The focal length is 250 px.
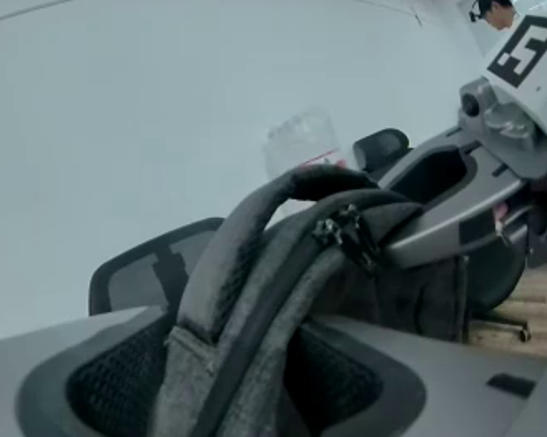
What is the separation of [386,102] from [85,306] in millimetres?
1815

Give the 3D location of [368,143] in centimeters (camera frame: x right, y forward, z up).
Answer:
(47.4, 120.1, 35.7)

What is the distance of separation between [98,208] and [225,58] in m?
0.748

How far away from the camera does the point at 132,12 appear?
0.668 meters

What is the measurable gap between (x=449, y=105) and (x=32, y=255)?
304.1cm

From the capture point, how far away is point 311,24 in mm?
1150

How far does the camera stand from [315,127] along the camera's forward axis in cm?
80.9

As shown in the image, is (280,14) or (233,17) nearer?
(233,17)

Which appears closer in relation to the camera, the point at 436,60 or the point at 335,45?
the point at 335,45

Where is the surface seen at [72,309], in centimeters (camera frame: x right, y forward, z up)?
(-59.6, 60.3, -30.2)

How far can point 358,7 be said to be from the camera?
4.657 feet

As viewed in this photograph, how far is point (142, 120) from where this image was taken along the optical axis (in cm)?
71.3

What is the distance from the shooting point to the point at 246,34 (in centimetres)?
93.4

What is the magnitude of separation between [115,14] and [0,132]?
1.982 feet

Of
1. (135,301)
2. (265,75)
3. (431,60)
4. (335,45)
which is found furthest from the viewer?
(431,60)

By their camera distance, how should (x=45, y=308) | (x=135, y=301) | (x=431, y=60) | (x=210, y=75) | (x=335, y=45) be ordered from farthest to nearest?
(x=431, y=60) → (x=335, y=45) → (x=210, y=75) → (x=45, y=308) → (x=135, y=301)

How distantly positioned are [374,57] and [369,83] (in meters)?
0.268

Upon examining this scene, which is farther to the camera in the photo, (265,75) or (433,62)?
(433,62)

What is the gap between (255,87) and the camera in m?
0.947

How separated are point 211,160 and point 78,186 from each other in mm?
453

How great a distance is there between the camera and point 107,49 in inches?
24.91

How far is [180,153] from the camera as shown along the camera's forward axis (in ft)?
2.581

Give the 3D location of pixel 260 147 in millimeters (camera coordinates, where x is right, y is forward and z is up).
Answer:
(-47, 951, 277)
